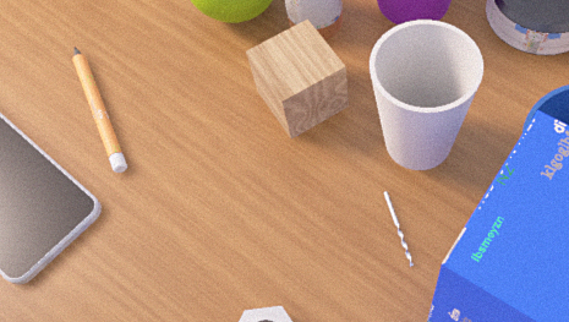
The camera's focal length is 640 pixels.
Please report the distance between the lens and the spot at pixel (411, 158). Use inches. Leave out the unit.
16.8
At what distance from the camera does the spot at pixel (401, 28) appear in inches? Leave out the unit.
15.4
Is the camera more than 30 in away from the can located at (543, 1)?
no
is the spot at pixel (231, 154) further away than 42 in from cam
no
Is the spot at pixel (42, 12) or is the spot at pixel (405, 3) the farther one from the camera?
spot at pixel (42, 12)
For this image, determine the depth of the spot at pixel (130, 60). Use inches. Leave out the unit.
20.6
